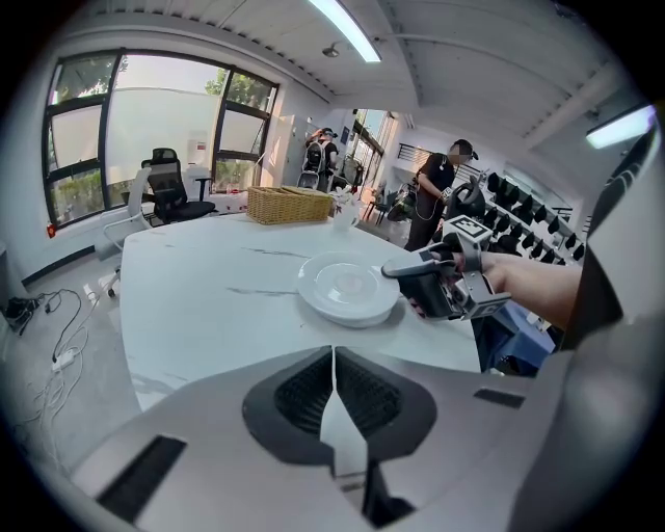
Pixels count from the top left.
<question>distance camera the spot at pixel (200, 288)</question>
<answer>17.7cm</answer>
<question>I'm trying to figure out if the spot at pixel (229, 150) or the spot at pixel (368, 234) is closer to the camera. Which?</question>
<answer>the spot at pixel (368, 234)</answer>
<question>Estimate how far from the lens the spot at pixel (277, 312) is.</question>
<answer>18.8cm</answer>
<question>When you look at this picture and think about how far things are from the camera, which would you say is nearer, the spot at pixel (290, 162) or the spot at pixel (214, 267)?</question>
<answer>the spot at pixel (214, 267)</answer>
<question>Along the viewing direction, how far away is the spot at pixel (337, 224)?</question>
<answer>56.2cm</answer>
<question>distance from the spot at pixel (200, 288) to the spot at pixel (277, 312)?</question>
<answer>11.7cm</answer>
